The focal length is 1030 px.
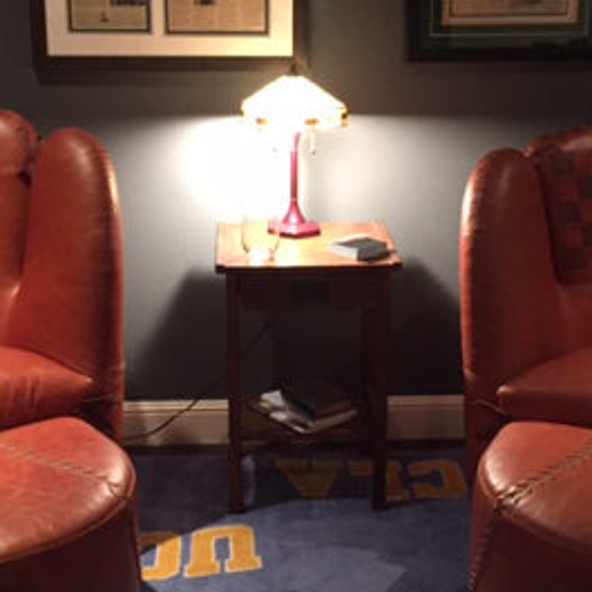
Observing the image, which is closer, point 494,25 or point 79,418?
point 79,418

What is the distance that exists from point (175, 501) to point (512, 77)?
161 cm

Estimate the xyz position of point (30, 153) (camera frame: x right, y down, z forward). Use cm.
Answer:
(-69, -37, 270)

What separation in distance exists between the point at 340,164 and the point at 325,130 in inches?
6.0

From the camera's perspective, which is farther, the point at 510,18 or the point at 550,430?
the point at 510,18

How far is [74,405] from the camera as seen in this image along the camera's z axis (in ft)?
8.39

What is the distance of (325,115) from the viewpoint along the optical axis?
277 cm

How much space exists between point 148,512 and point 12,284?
2.49 feet

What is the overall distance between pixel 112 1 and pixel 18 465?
145 cm

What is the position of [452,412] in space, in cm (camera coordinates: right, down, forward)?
(51, 38, 336)

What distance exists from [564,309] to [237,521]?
1.07m

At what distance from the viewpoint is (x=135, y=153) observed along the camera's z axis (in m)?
3.14

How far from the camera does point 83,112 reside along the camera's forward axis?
10.2ft

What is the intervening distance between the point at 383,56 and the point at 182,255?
0.86m

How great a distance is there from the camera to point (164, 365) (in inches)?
130

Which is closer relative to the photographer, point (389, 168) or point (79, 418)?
point (79, 418)

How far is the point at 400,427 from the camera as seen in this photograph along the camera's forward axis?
336 centimetres

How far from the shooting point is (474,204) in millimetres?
2541

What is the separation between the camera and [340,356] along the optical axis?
330 centimetres

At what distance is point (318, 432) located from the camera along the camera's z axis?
292 centimetres

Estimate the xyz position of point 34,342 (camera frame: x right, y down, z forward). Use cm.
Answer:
(-66, 12, 263)
